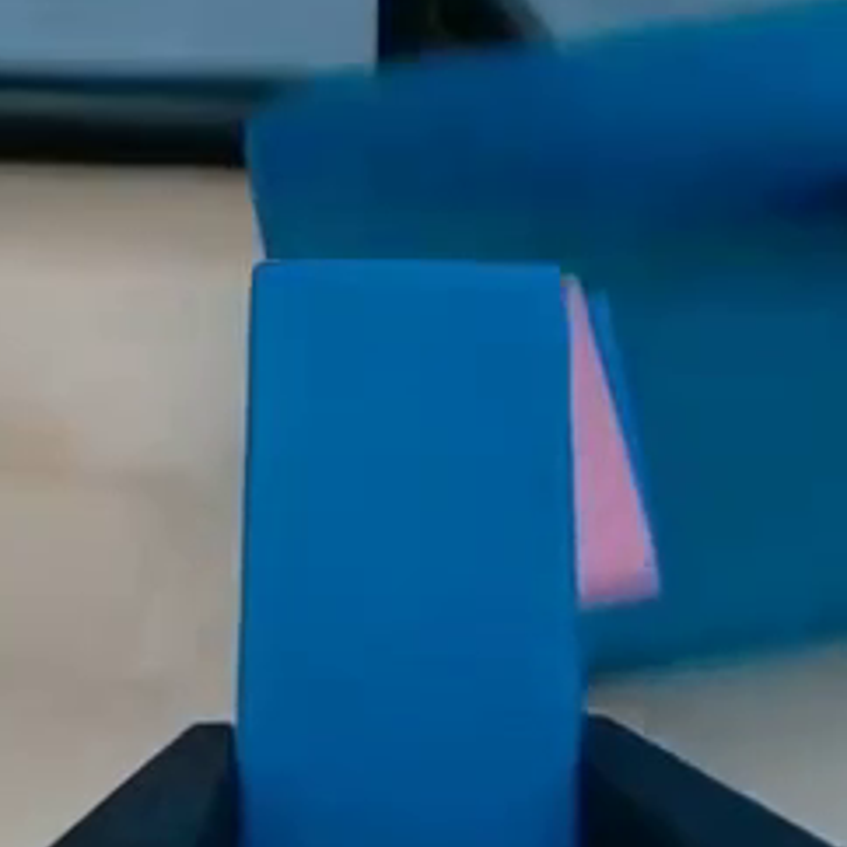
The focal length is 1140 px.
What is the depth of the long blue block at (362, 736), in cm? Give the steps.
Real span ≈ 2.8 cm
Opposite edges: (239, 736), (575, 736)
Span in the image = 575 − 239 = 336 px
Distance from the camera = focal length × real span / span in the image = 1140 × 2.8 / 336 = 9.5 cm
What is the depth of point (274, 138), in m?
0.236
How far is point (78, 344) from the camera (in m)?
0.298
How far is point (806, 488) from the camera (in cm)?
26.1
